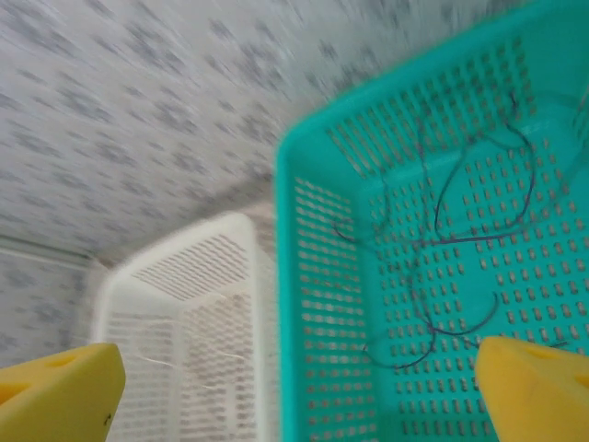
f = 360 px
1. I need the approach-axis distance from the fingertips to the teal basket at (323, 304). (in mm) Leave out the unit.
176
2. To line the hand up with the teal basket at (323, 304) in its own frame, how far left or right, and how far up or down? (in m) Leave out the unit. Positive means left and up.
(-0.023, -0.121)
